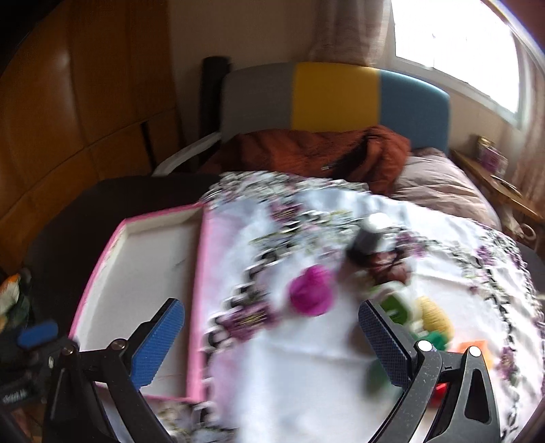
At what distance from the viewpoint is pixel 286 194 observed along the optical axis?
419 mm

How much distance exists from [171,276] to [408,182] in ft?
2.145

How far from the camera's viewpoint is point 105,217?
0.422 m

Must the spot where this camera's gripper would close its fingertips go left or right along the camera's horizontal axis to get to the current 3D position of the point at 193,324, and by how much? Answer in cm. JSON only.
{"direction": "left", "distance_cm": 7.7}

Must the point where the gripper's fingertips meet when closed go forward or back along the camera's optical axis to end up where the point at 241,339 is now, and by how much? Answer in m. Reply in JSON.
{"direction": "forward", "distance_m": 0.070}

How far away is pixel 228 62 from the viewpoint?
88.3cm

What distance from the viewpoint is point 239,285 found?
0.262 m

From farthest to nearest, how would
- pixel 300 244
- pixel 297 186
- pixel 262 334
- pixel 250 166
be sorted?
pixel 250 166
pixel 297 186
pixel 300 244
pixel 262 334

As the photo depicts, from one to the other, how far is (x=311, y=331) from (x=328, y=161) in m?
0.547

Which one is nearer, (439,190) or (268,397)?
(268,397)

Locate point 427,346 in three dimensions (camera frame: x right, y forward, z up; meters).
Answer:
(0.062, 0.057, -0.043)

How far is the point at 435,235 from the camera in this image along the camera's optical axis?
1.021 ft

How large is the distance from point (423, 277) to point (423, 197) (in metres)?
0.342

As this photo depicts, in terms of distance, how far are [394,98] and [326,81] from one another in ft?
1.011

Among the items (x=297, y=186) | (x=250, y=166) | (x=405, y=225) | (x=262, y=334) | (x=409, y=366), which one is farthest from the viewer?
(x=250, y=166)

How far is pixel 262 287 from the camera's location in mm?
250

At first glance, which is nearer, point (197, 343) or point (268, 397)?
point (268, 397)

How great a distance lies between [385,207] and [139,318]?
46.0 cm

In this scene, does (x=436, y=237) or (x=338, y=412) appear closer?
(x=338, y=412)

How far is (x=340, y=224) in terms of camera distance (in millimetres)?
338

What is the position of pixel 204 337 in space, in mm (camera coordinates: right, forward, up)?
(-74, 205, -110)

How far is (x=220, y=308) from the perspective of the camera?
0.235 m

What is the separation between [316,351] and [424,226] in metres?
0.327

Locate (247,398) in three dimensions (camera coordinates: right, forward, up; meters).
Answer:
(-0.022, 0.151, -0.148)

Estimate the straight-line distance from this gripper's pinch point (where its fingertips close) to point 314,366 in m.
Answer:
0.109

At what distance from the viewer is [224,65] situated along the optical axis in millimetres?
866

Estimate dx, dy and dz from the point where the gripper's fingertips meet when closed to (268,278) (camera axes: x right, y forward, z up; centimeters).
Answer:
(-0.5, 13.1, -1.4)
